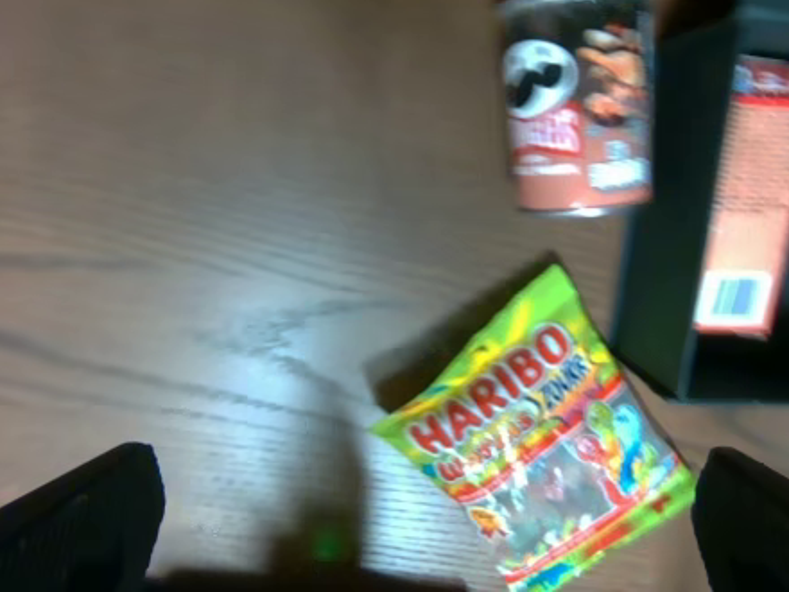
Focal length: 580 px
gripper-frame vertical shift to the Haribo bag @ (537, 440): Down by 16.7 cm.
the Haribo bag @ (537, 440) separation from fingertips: 26.2 cm.
